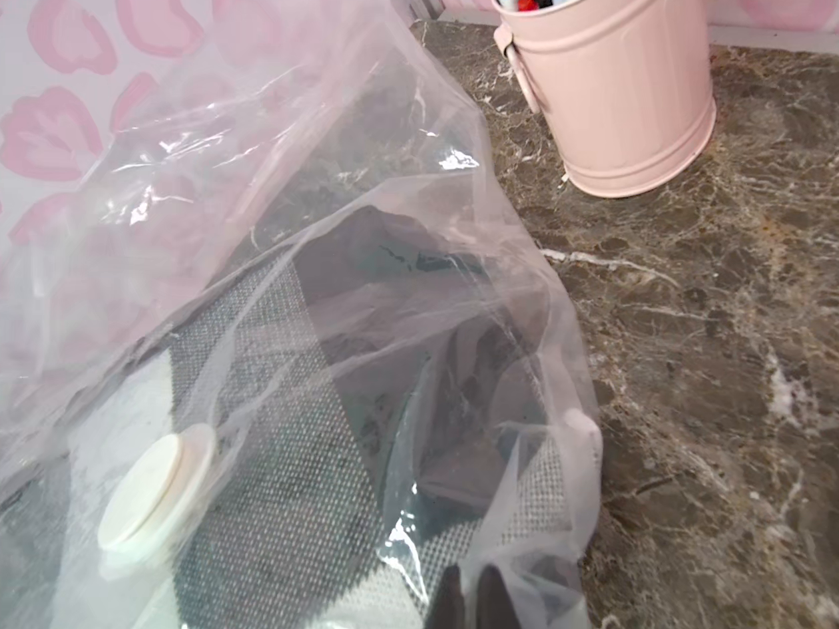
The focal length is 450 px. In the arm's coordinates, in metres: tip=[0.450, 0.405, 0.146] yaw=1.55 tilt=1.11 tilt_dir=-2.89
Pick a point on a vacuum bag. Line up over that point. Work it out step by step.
Vacuum bag: pixel (290, 304)
Where the gripper would land: (609, 622)
Gap right in the image ≈ -0.092 m
Gap up in the image ≈ 0.109 m
Image right, in the arm's axes = (cos(yaw), sin(yaw)) = (cos(1.55), sin(1.55)) = (0.021, 1.000)
Image up, in the arm's axes = (-sin(yaw), cos(yaw)) = (-1.000, 0.021)
Move = gap right × image right + gap up × image up = -0.092 × (0.021, 1.000) + 0.109 × (-1.000, 0.021) = (-0.111, -0.090) m
Goal = tip + move = (0.450, 0.405) + (-0.111, -0.090) = (0.339, 0.315) m
Length of the move = √((-0.111)² + (-0.090)²) = 0.143 m
Lined up before the move (within 0.02 m)? 0.143 ≥ 0.02, so no
